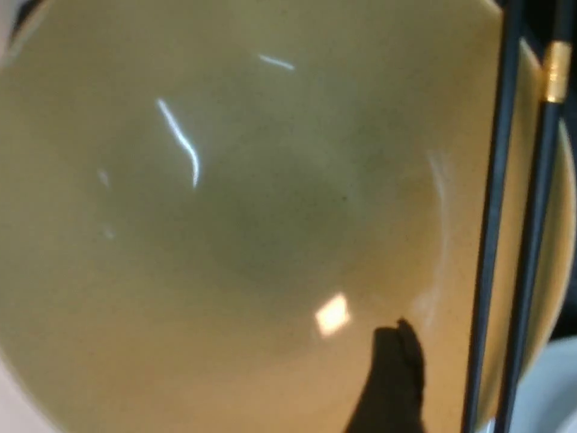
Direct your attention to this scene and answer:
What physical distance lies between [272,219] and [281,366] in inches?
2.89

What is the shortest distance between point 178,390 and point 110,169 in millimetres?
108

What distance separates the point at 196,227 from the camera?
11.11 inches

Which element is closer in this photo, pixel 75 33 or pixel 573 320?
pixel 75 33

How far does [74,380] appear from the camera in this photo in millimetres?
244

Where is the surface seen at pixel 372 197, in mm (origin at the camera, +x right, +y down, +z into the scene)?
(41, -9, 262)

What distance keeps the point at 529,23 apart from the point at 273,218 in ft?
0.533

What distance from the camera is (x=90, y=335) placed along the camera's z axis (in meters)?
0.254

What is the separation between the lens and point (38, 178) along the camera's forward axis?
0.818ft

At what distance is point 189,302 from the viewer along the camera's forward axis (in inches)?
10.88

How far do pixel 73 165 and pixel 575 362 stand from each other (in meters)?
0.262

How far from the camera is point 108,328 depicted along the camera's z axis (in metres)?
0.259

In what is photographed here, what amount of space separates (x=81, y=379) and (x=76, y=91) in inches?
4.92

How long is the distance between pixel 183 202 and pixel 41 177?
0.064 meters

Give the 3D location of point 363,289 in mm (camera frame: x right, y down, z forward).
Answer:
(37, 36, 268)

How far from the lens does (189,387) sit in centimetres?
25.7

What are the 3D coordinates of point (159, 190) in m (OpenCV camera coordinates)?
(-0.063, -0.013, 0.276)

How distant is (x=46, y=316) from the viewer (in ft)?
0.814

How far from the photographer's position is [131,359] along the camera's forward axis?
0.256 meters
